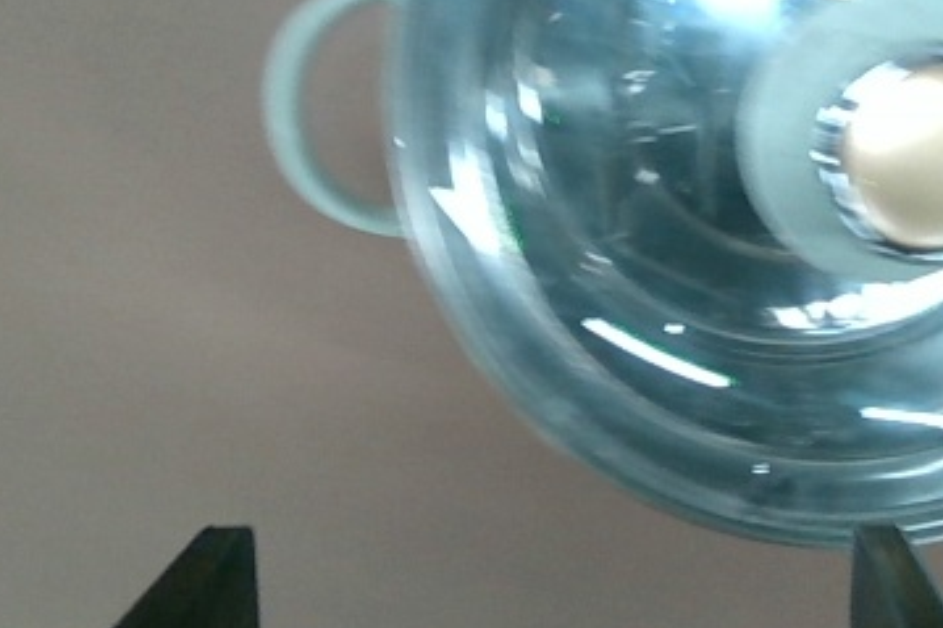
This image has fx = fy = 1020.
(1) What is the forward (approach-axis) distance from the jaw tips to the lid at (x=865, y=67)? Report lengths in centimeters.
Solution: 5.0 centimeters
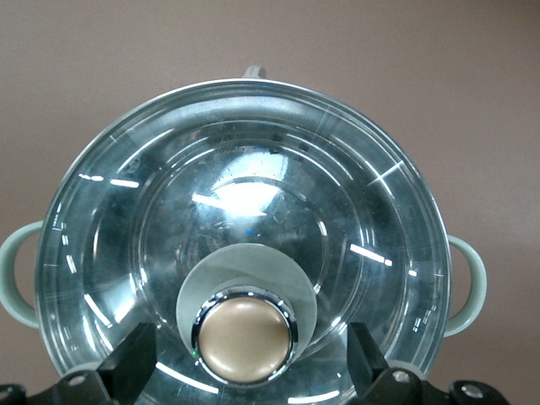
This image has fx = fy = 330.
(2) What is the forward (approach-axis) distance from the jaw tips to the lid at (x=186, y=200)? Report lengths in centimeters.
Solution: 5.2 centimeters
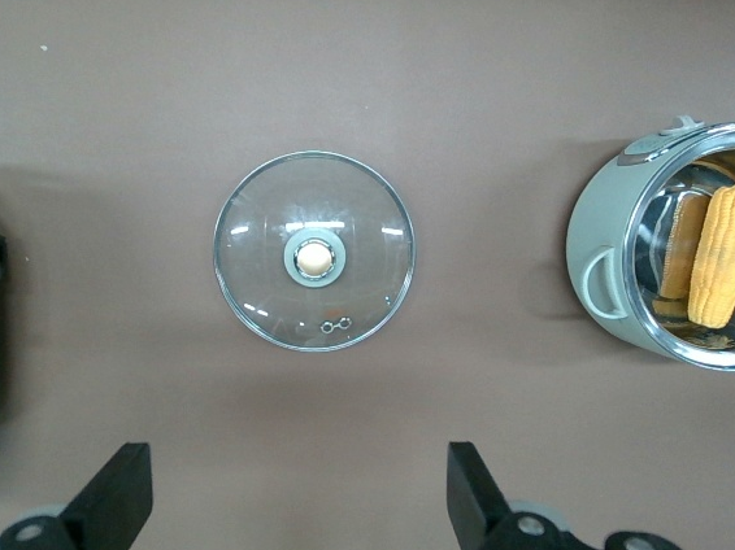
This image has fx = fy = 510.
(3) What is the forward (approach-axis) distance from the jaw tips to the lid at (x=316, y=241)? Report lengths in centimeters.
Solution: 39.4 centimeters
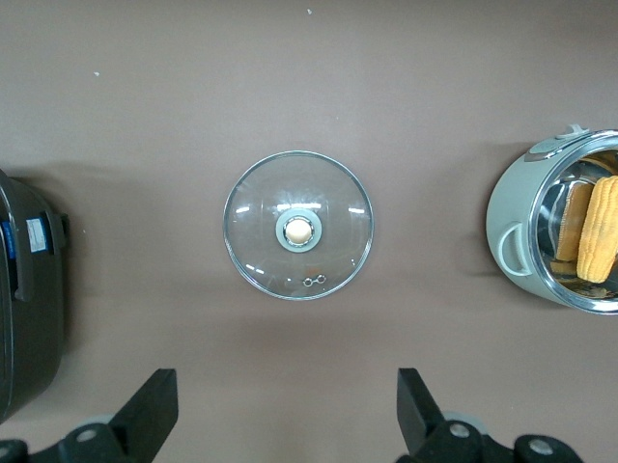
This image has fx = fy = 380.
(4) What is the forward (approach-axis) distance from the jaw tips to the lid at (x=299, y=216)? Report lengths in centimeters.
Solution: 40.1 centimeters
